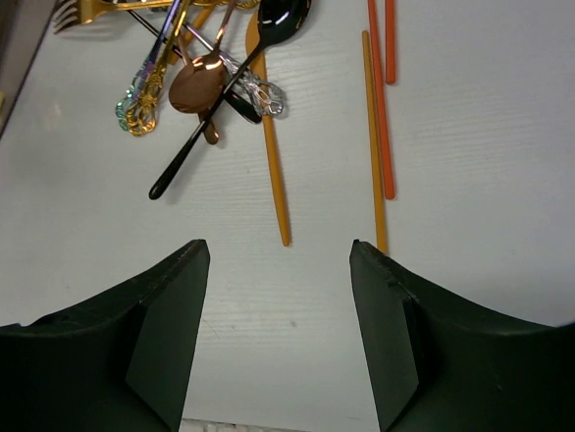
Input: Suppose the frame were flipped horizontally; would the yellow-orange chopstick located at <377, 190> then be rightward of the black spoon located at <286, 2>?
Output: No
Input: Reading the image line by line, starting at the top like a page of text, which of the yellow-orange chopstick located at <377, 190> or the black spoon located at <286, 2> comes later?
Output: The yellow-orange chopstick
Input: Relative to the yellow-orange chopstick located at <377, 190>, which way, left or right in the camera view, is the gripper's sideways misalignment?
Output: Left
